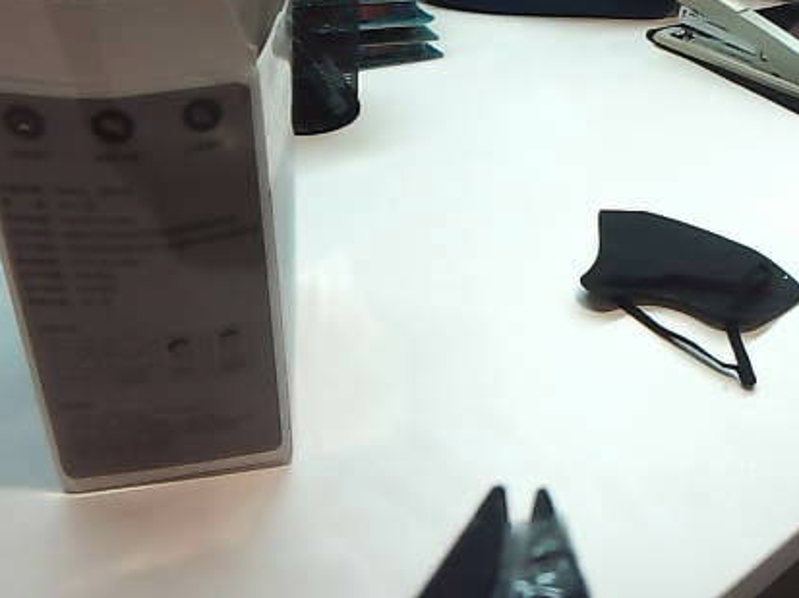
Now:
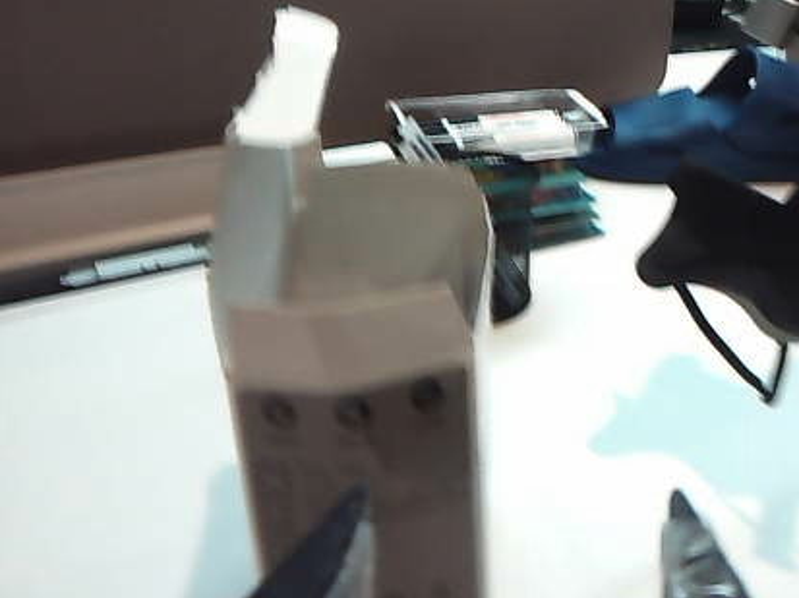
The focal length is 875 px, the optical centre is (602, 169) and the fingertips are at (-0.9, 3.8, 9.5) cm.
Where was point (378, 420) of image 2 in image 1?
[142, 134]
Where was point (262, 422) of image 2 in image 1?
[3, 132]
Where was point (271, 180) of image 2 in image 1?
out of view
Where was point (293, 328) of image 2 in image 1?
[32, 14]
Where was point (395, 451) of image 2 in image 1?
[165, 172]
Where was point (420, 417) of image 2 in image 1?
[194, 135]
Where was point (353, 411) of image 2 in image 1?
[111, 121]
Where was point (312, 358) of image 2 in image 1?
[56, 53]
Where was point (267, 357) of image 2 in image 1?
[4, 49]
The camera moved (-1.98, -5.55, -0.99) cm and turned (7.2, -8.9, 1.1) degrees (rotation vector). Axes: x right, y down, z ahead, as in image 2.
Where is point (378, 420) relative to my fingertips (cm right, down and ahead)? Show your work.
Same point in image 1: (142, 134)
Lens distortion: small
With the camera's turn undone = (142, 134) rotated by (-7.2, 8.9, -1.1) degrees = (303, 250)
Shift in y = 250 - 420 = -170 px
Pixels from centre = 250 - 169 = 81 px
Depth = (focal length · move down - pixels from centre · move ahead) / shift = (875 · (-5.55) - 81 · (-0.99)) / (-170) = (-4856.25 - (-80.19)) / (-170) = -4776.06 / (-170) = 28.1 cm
Right of the camera = (x - centre x) · depth / focal length = (378 - 602) · 28.1 / 875 = -7.2 cm
Down from the camera = (y - centre y) · depth / focal length = (420 - 169) · 28.1 / 875 = 8.1 cm
Offset = (right, down, depth) - fingertips = (-7.2, 8.1, 28.1) - (-0.9, 3.8, 9.5) = (-6.3, 4.3, 18.6) cm
Between the fingers? no
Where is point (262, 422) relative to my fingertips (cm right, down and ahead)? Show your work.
Same point in image 1: (3, 132)
Lens distortion: small
With the camera's turn undone = (3, 132) rotated by (-7.2, 8.9, -1.1) degrees = (184, 250)
Shift in y = 250 - 422 = -172 px
Pixels from centre = 250 - 169 = 81 px
Depth = (focal length · move down - pixels from centre · move ahead) / shift = (875 · (-5.55) - 81 · (-0.99)) / (-172) = (-4856.25 - (-80.19)) / (-172) = -4776.06 / (-172) = 27.8 cm
Right of the camera = (x - centre x) · depth / focal length = (262 - 602) · 27.8 / 875 = -10.8 cm
Down from the camera = (y - centre y) · depth / focal length = (422 - 169) · 27.8 / 875 = 8.0 cm
Offset = (right, down, depth) - fingertips = (-10.8, 8.0, 27.8) - (-0.9, 3.8, 9.5) = (-9.9, 4.2, 18.3) cm
Between the fingers? no
